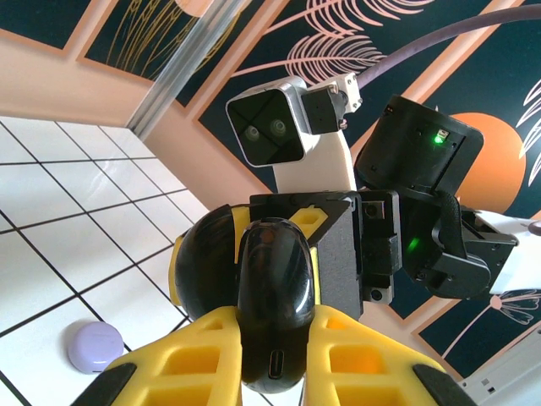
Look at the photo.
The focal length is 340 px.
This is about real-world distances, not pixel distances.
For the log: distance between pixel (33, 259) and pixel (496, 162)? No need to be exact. 768 mm
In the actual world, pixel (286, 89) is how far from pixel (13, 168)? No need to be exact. 423 mm
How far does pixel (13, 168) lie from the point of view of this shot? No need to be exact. 426 mm
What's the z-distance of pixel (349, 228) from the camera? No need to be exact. 152 mm
